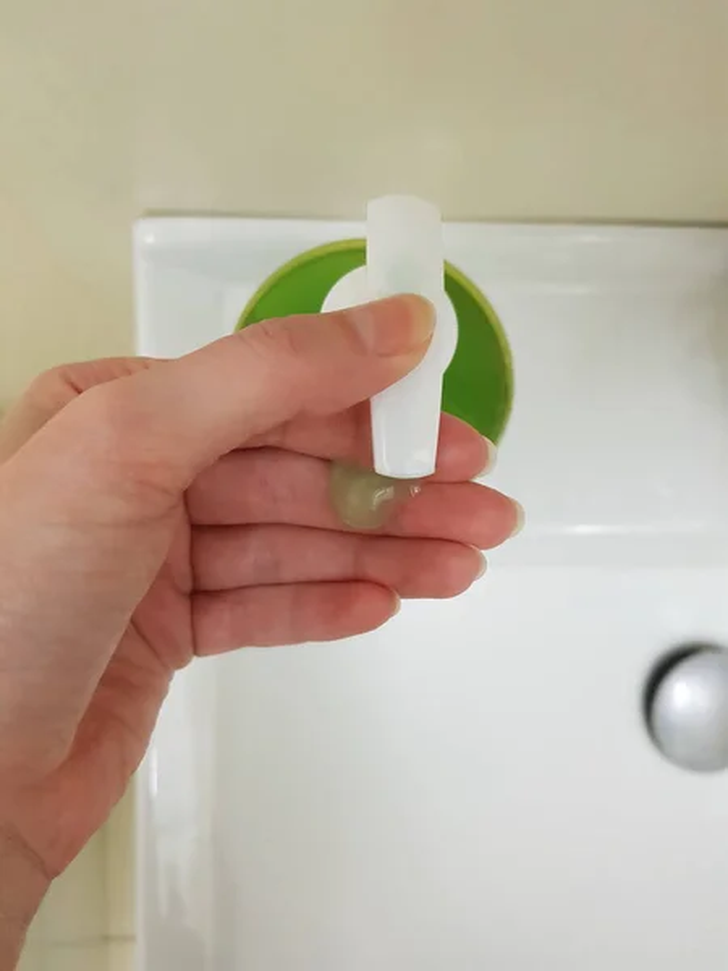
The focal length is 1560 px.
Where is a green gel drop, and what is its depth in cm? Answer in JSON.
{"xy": [368, 496], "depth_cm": 34.9}
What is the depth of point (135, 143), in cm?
35.4
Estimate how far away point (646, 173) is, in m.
0.364
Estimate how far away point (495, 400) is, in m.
0.364
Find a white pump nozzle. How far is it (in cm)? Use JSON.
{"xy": [389, 277], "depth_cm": 29.5}
